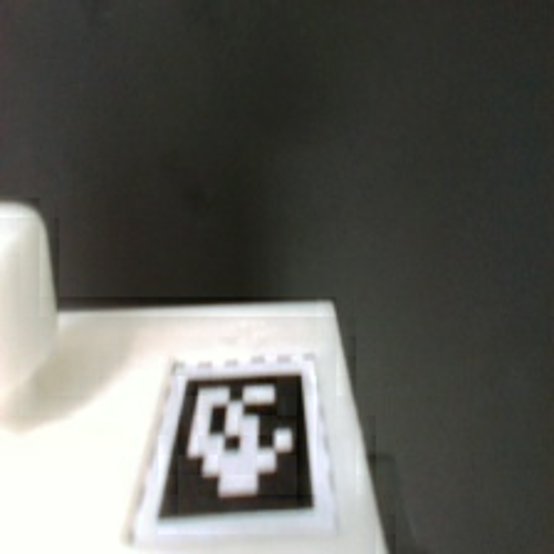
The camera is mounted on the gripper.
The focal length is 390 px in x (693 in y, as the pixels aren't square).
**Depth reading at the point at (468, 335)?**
0.140 m

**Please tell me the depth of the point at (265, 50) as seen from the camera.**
0.116 m

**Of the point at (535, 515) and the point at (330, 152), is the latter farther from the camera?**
nope

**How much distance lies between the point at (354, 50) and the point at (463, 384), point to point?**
0.080 m

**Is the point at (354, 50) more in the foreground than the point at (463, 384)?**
yep

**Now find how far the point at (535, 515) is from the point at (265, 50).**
0.148 m

